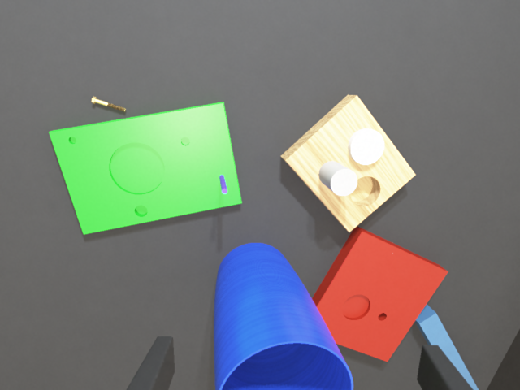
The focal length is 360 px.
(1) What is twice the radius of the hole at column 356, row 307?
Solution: 2.9 cm
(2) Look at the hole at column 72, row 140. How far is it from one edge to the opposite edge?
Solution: 0.6 cm
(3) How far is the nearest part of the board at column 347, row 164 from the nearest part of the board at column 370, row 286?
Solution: 1.1 cm
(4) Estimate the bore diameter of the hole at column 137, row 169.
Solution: 4.2 cm
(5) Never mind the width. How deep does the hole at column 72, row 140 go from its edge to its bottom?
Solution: 0.4 cm
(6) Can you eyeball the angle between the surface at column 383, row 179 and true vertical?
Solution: 89 degrees
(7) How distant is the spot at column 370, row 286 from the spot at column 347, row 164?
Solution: 12.6 cm
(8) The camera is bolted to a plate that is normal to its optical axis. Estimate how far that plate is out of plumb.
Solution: 71 degrees
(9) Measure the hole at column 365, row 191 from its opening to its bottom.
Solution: 1.5 cm
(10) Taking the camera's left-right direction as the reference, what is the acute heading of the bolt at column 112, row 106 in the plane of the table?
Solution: 19 degrees
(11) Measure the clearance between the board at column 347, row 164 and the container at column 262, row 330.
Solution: 5.7 cm
